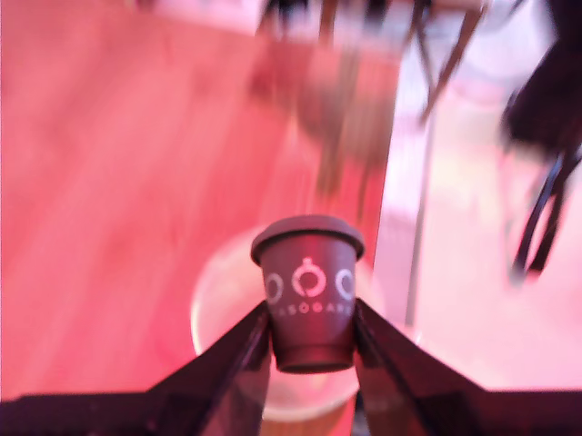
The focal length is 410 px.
**Question:** distance camera the coffee cup at (310, 295)
[inches]
**Answer:** Approx. 4.2 inches.

**Question:** How far is the dark brown coffee capsule at (309, 272) from me, looking through this camera, in inches?
**Answer:** Approx. 4.2 inches.

**Question:** What is the range offset of point (490, 158) behind point (222, 389), in inches?
**Answer:** Approx. 9.3 inches.

**Question:** Say the depth of point (100, 156). [inches]
**Answer:** Approx. 11.7 inches.

**Question:** Which is the more distant of point (415, 411) and point (372, 74)?
**Answer:** Point (372, 74).

**Question:** Report the point-to-point distance between the dark brown coffee capsule at (309, 272) and the coffee cup at (310, 295). [inches]
**Answer:** Approx. 0.2 inches.

**Question:** Camera distance of point (59, 183), in inches?
**Answer:** Approx. 11.1 inches.

**Question:** What's the length of the vector from point (372, 74) to point (222, 389), in inches?
**Answer:** Approx. 13.4 inches.

